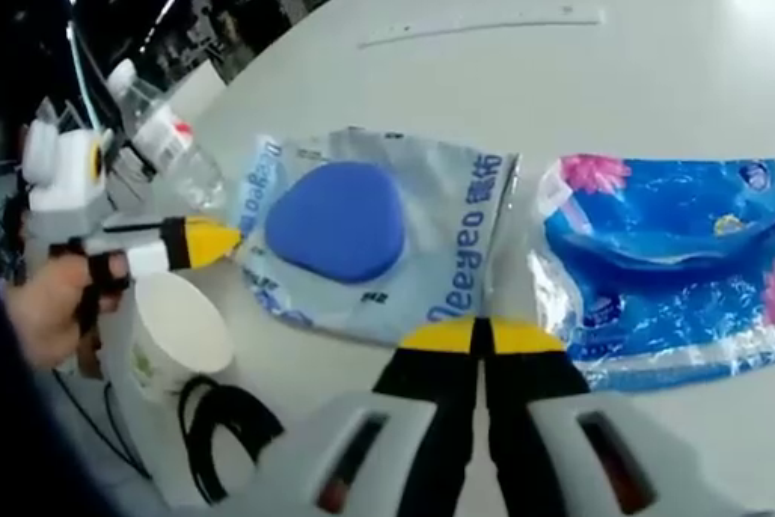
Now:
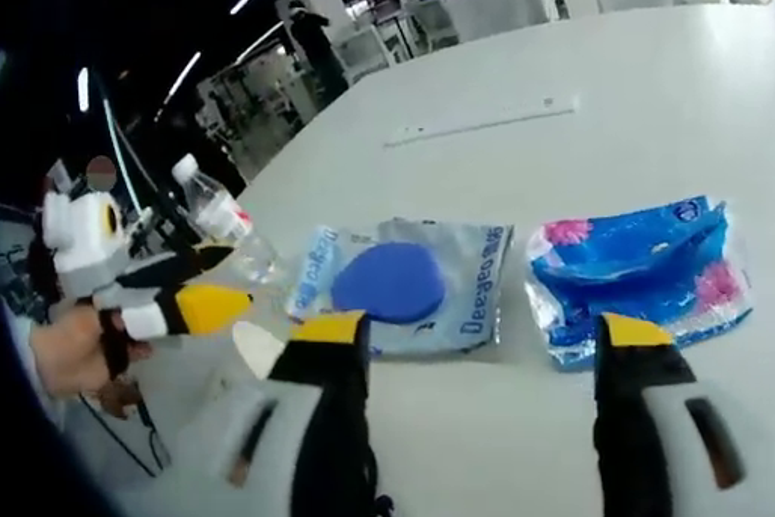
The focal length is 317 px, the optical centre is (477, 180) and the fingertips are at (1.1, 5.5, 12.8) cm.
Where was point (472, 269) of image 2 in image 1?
[450, 217]
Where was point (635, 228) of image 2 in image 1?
[690, 185]
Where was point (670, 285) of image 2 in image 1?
[731, 282]
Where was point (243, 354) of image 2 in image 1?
[145, 318]
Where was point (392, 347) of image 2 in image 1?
[329, 319]
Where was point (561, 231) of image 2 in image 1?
[586, 171]
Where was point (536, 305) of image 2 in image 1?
[544, 292]
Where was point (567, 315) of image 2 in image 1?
[587, 311]
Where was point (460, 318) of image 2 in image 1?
[427, 297]
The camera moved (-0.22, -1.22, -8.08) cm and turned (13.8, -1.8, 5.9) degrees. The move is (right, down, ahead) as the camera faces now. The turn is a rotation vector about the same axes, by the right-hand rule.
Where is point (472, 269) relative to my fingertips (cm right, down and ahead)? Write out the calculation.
In image 1: (450, 217)
Lens distortion: too large to triangulate
Estimated depth: about 22.9 cm
Right of the camera: about -0.4 cm
Down from the camera: about 6.6 cm
From the fingertips = (right, down, depth) - fingertips = (-0.4, 6.6, 22.9) - (1.1, 5.5, 12.8) = (-1.5, 1.1, 10.1) cm
Between the fingers? no
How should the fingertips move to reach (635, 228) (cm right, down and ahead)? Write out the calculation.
In image 1: (690, 185)
Lens distortion: too large to triangulate
Estimated depth: about 20.6 cm
Right of the camera: about 11.3 cm
Down from the camera: about 3.5 cm
From the fingertips = (right, down, depth) - fingertips = (11.3, 3.5, 20.6) - (1.1, 5.5, 12.8) = (10.2, -2.0, 7.8) cm
Between the fingers? no
